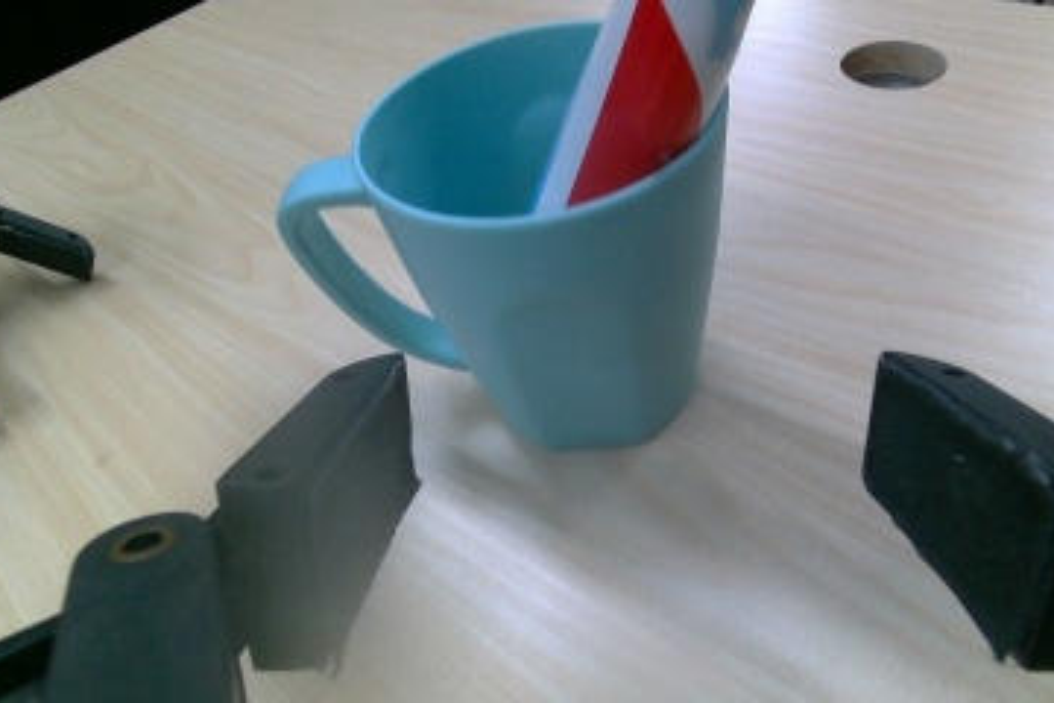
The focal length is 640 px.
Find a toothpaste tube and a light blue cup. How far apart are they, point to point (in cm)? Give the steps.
Toothpaste tube: pixel (648, 92), depth ≈ 11.5 cm
Light blue cup: pixel (566, 291), depth ≈ 13.6 cm
Difference across the image ≈ 3.7 cm
Depth difference = 13.6 - 11.5 = 2.1 cm
Total distance = √(difference across the image² + depth difference²) = √(3.7² + 2.1²) = 4.3 cm
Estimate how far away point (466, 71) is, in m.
0.177
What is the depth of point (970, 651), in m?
0.154
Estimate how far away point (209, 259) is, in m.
0.304
